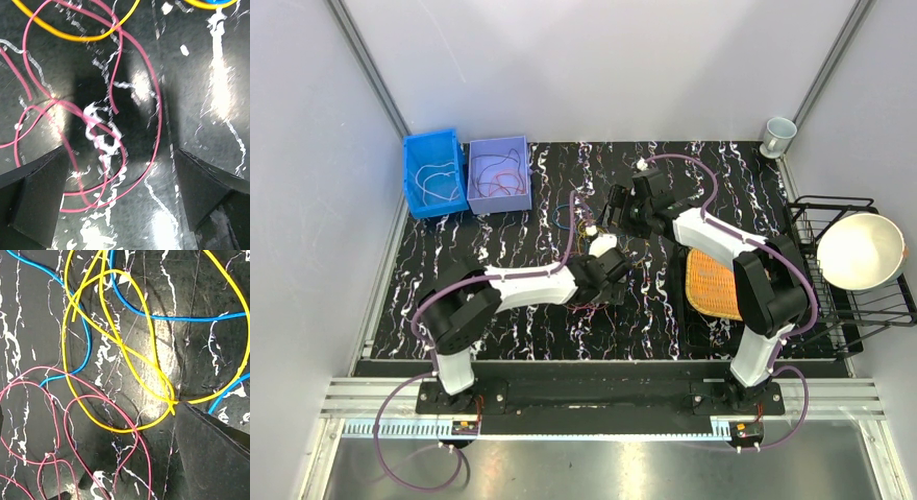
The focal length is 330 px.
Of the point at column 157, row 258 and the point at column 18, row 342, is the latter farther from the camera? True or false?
true
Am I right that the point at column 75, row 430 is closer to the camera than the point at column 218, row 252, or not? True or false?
false
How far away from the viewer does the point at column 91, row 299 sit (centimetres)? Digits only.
24.3
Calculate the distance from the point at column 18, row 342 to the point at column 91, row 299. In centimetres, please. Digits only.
8.8
